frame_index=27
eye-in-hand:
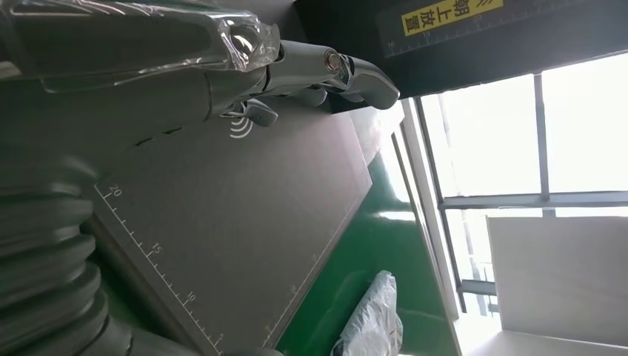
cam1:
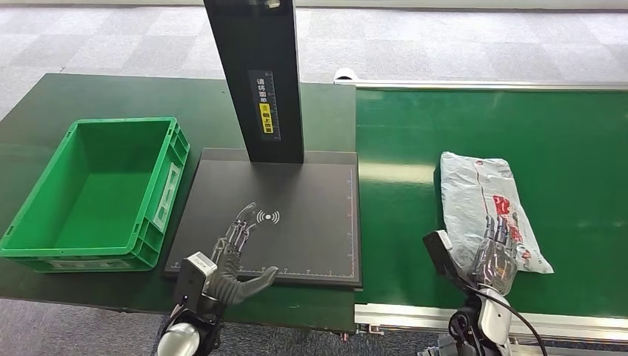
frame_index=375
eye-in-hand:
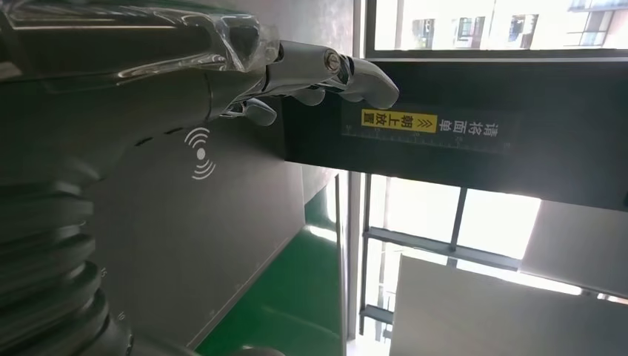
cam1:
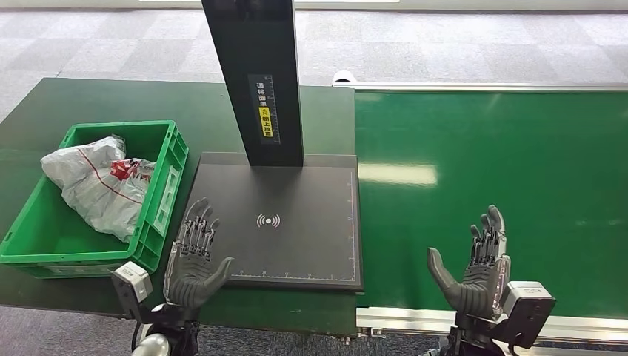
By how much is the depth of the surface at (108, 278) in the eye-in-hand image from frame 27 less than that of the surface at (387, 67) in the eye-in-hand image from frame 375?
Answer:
19.2 cm.
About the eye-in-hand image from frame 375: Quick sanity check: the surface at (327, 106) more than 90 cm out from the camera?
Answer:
No.
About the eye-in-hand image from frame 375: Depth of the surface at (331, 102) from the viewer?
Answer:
48.0 cm.
